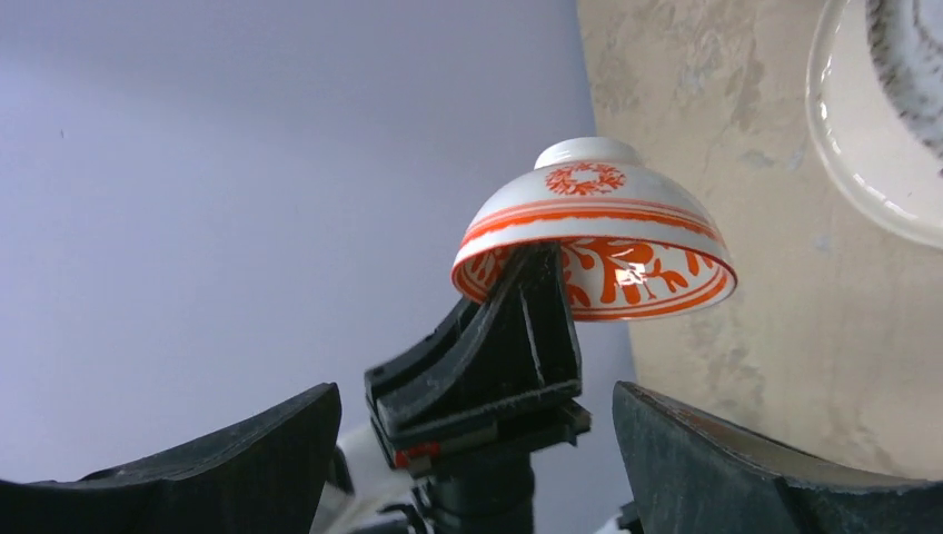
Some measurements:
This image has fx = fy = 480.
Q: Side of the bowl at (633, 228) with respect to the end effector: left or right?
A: right
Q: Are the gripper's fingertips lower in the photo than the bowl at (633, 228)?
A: yes
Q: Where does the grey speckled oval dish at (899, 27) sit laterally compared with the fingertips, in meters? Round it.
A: 0.25 m right
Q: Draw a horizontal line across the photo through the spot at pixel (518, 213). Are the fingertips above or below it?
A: below
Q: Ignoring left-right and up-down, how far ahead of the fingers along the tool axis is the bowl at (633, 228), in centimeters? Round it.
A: about 4 cm
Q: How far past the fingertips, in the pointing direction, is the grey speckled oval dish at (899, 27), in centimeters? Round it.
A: about 21 cm
